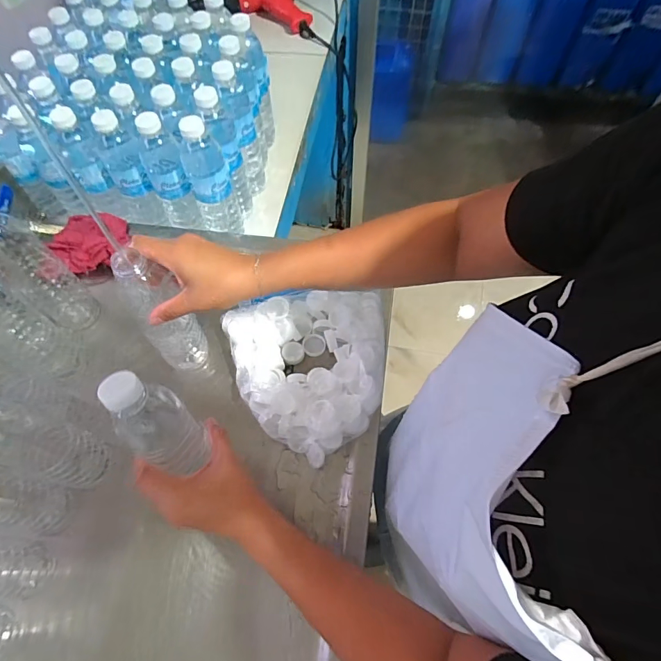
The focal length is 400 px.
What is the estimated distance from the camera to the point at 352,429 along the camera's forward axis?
0.481 metres

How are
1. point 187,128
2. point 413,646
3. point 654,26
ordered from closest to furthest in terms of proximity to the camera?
point 413,646 → point 187,128 → point 654,26

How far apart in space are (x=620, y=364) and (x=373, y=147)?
2184 mm

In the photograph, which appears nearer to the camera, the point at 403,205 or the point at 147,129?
the point at 147,129

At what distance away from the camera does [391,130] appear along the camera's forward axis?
2.150 meters

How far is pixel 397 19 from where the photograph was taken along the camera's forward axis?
6.032 feet

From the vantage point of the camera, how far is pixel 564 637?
0.174 m

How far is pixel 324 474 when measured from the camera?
0.478 m

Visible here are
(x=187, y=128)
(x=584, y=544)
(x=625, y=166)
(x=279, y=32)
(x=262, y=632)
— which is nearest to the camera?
(x=584, y=544)

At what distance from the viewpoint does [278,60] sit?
38.50 inches

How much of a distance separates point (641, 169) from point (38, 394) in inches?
25.39

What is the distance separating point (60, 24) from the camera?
690 millimetres

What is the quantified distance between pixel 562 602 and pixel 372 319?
1.274 feet

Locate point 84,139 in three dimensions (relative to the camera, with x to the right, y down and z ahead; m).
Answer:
(-0.361, -0.275, 0.597)

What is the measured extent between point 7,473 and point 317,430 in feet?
1.039

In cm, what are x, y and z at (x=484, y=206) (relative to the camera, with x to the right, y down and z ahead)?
(13.8, -11.0, 38.6)

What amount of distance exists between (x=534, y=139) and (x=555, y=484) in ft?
7.578

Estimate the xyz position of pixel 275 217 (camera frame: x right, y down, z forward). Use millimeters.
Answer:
(-104, -200, 750)

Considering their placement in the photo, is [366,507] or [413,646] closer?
[413,646]

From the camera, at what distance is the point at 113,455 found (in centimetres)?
48.7

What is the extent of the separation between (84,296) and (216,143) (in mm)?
293

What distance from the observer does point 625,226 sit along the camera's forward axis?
0.253m

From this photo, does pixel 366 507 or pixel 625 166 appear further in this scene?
pixel 366 507
